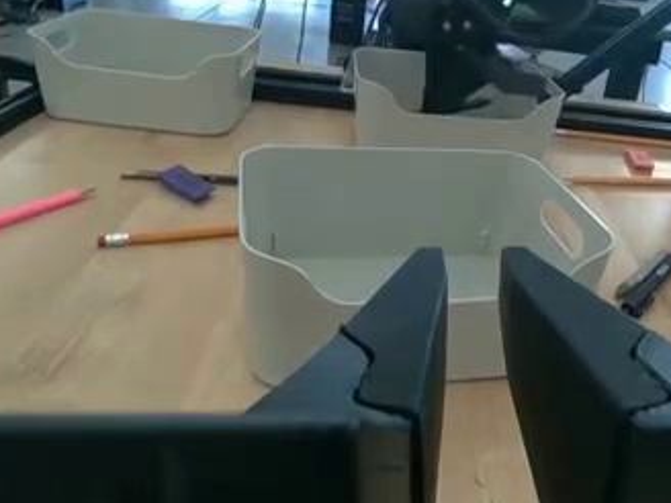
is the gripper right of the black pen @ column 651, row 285 No.
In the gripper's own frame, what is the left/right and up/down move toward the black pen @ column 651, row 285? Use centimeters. Go 15.4 cm right and 18.1 cm down.
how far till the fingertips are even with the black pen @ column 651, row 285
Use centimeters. Roughly 31.0 cm.
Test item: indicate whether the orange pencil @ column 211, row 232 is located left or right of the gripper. Left for the orange pencil @ column 211, row 232.
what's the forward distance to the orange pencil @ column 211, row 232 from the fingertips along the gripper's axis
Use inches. 12.8 in.
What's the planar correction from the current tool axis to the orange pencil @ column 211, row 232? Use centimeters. You'd move 15.4 cm left and 14.7 cm down.
